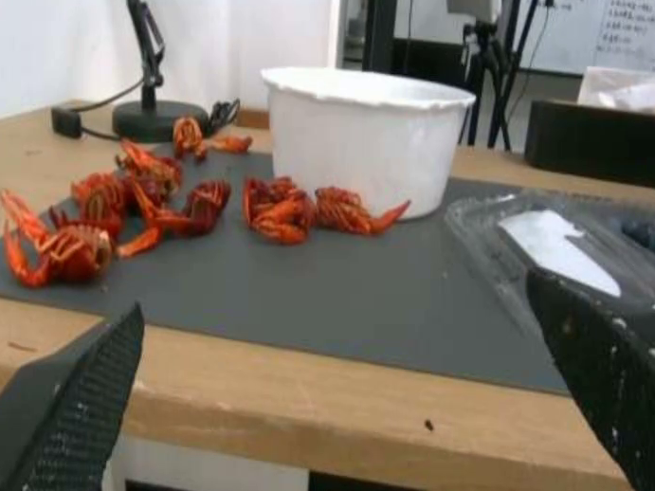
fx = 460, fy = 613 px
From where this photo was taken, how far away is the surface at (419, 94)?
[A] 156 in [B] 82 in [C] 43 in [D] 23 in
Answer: [D] 23 in
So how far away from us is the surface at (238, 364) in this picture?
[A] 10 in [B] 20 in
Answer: [A] 10 in
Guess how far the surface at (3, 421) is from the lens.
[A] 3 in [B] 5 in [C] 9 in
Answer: [A] 3 in
